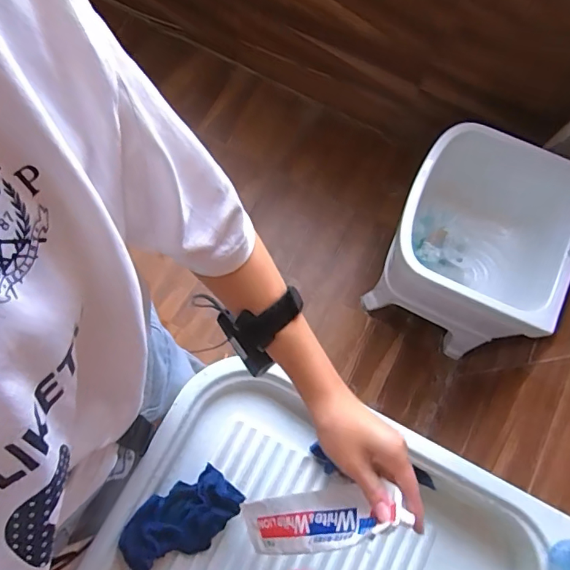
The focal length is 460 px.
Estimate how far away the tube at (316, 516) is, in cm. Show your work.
Opposite edges: (250, 539), (402, 496)
Actual size ~ 15.0 cm
Apparent size = sqrt((402 - 250)**2 + (539 - 496)**2) = 158 px
Distance from the camera = focal length * actual size / apparent size = 460 * 15.0 / 158 = 43.7 cm
